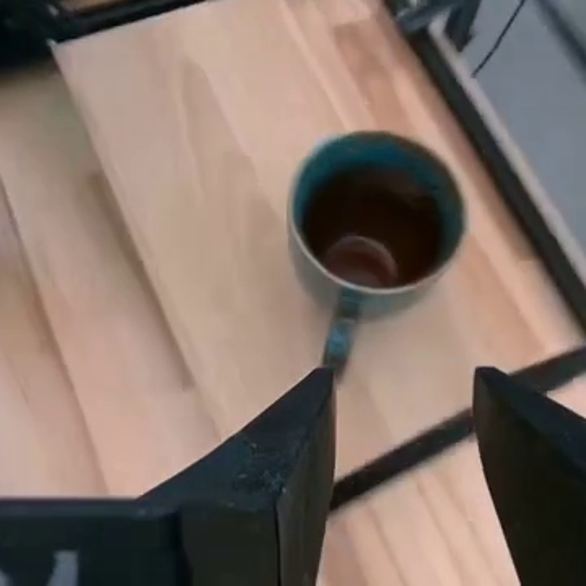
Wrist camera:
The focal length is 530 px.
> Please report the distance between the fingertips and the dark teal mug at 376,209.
0.278 meters
